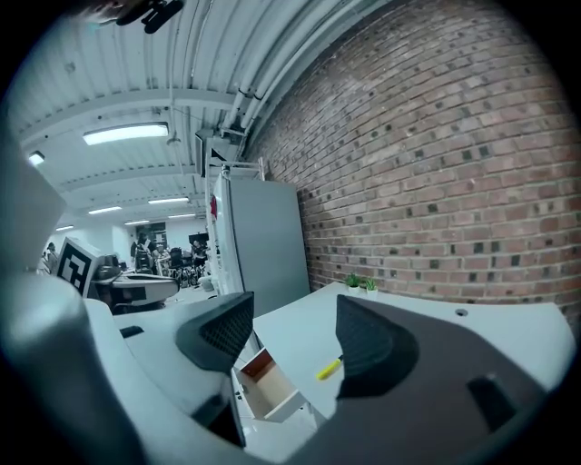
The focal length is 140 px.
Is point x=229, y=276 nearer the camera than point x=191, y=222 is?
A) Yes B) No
A)
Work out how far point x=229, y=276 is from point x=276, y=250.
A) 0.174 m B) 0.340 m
B)
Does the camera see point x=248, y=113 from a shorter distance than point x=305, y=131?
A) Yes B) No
B)
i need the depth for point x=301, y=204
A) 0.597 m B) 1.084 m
B)
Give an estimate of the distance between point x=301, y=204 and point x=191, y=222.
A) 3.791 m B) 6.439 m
A)
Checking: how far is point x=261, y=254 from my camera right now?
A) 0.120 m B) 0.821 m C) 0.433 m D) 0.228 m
B)
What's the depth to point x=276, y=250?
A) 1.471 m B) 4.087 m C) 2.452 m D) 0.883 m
D)
